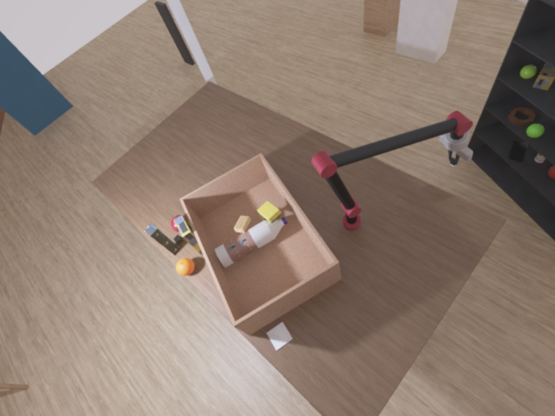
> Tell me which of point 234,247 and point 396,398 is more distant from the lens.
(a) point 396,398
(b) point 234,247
a
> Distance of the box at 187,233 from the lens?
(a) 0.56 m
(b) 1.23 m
b
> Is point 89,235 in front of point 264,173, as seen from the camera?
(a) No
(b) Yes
a
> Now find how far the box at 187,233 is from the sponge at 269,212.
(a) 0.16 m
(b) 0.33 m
b
